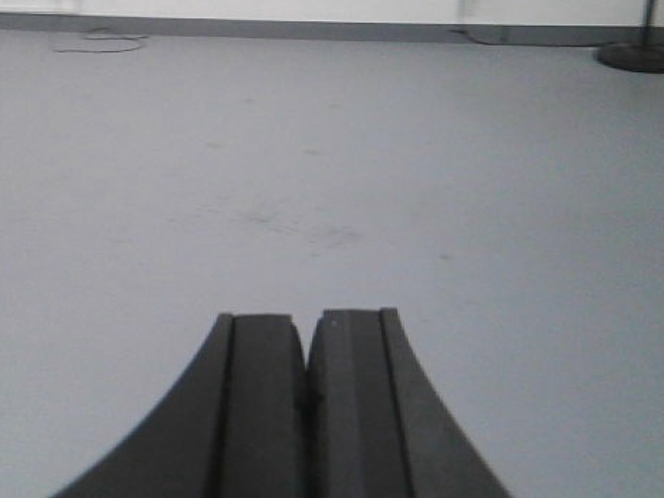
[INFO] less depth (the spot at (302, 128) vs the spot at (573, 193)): The spot at (573, 193)
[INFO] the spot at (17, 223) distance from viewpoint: 1.91 metres
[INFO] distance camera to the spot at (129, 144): 2.39 metres
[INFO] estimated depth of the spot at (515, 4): 3.38 metres
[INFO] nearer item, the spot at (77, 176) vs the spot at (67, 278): The spot at (67, 278)
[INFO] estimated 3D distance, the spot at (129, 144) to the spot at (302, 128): 0.61 metres
